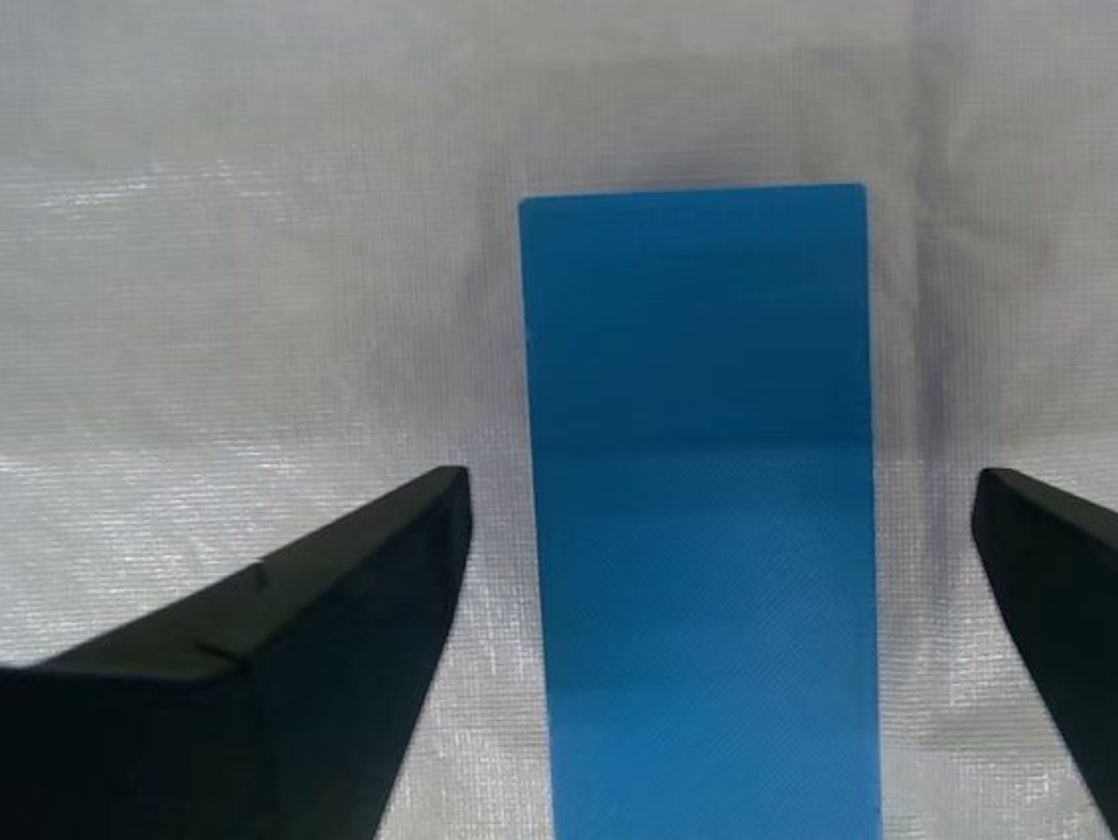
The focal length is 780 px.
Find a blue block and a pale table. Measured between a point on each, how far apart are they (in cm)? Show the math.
Blue block: at (700, 504), depth ≈ 8.9 cm
Pale table: at (238, 188), depth ≈ 12.2 cm
Gap across the image ≈ 8.3 cm
Depth gap = 12.2 - 8.9 = 3.3 cm
Distance = sqrt(gap across the image^2 + depth gap^2) = sqrt(8.3^2 + 3.3^2) = 8.9 cm
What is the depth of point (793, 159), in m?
0.12
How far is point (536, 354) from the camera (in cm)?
8.7
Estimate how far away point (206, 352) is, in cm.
12.3
